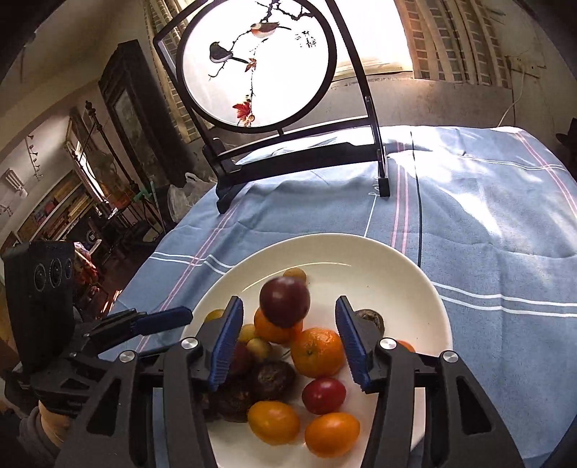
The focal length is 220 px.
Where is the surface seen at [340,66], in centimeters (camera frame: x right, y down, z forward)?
(22.7, -79.8, 73.4)

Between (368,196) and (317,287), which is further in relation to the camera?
(368,196)

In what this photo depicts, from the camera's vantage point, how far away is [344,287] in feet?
0.71

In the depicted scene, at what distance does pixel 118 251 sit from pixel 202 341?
372.8 centimetres

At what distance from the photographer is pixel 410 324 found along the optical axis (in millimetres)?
156

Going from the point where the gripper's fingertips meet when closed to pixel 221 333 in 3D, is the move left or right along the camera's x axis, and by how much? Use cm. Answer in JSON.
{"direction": "left", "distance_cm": 3.1}

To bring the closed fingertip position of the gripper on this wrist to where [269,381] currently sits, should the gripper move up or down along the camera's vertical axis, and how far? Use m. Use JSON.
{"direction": "down", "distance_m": 0.069}

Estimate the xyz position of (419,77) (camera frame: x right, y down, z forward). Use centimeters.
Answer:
(47.8, -61.9, 53.2)

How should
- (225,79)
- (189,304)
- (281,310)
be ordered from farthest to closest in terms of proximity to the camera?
(225,79) > (189,304) > (281,310)

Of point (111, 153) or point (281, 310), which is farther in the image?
point (111, 153)

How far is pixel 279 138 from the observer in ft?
1.25

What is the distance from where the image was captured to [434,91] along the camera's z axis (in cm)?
62.3

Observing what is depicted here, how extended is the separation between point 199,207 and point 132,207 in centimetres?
261.8

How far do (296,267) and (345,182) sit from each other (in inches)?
8.44

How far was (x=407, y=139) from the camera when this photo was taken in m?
0.40

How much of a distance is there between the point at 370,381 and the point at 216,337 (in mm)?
64

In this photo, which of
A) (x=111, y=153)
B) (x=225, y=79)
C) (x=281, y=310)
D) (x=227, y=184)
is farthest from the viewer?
(x=111, y=153)

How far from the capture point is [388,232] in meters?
0.26

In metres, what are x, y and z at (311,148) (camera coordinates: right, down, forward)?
(0.040, -0.179, 0.383)

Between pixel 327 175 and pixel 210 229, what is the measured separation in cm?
25.9

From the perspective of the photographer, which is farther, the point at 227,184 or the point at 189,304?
the point at 227,184

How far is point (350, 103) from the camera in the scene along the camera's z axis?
0.85m

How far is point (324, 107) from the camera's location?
91.3cm

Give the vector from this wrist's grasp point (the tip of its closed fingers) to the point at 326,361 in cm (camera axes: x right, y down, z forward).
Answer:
(2.6, 4.9, 1.7)

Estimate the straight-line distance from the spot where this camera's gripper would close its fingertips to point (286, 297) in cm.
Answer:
3.0

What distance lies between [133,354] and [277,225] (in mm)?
307

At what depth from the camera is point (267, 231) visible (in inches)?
14.10
